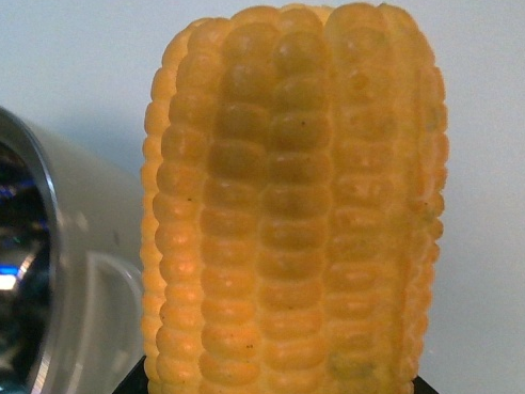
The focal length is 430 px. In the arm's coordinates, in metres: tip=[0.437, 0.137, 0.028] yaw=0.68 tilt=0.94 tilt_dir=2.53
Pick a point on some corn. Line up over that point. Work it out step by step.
Corn: at (295, 256)
Going straight down, the gripper lands at: (264, 336)
Error right in the image ≈ 0.016 m
Error up in the image ≈ 0.005 m
Image right, in the arm's axes = (cos(yaw), sin(yaw)) = (cos(0.68), sin(0.68)) = (0.778, 0.629)
Image up, in the arm's axes = (-sin(yaw), cos(yaw)) = (-0.629, 0.778)
Move = error right * image right + error up * image up = 0.016 * (0.778, 0.629) + 0.005 * (-0.629, 0.778) = (0.009, 0.014) m
Goal = tip + move = (0.437, 0.137) + (0.009, 0.014) = (0.446, 0.151) m
Distance to move = sqrt(0.009^2 + 0.014^2) = 0.017 m
Lined up before the move (within 0.02 m)? 0.017 < 0.02, so yes
